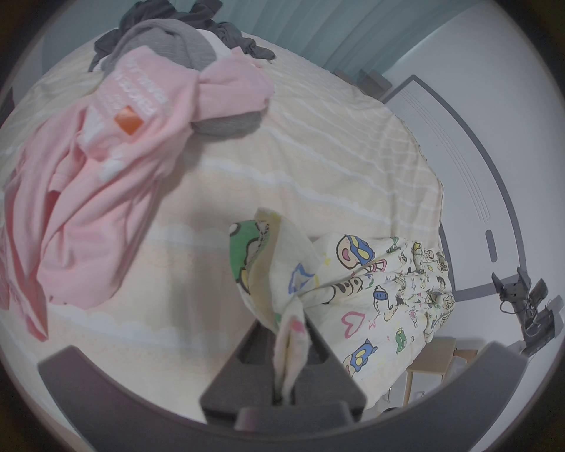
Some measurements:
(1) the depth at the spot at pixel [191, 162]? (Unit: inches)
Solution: about 4.9 in
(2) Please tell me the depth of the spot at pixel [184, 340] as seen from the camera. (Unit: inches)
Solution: about 3.2 in
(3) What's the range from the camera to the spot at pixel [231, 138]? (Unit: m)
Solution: about 0.155 m
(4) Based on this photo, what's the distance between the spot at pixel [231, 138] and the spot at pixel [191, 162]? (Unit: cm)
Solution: about 5.8 cm
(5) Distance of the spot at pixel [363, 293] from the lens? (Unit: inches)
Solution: about 5.4 in
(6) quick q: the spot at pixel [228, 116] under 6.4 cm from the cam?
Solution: no
